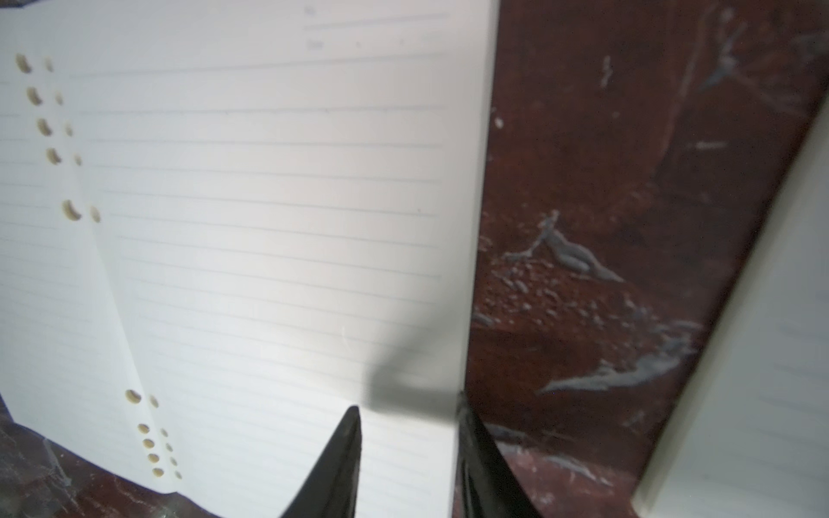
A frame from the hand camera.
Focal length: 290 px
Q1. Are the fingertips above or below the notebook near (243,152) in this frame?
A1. Below.

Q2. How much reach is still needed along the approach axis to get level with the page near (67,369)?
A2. About 0.046 m.

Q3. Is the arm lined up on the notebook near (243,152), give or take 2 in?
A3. No.

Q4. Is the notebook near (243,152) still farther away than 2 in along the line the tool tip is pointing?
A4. No.

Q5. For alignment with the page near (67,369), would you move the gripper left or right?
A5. Left.

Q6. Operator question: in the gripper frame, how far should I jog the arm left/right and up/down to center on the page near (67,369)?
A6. 0.177 m left; 0.029 m down.

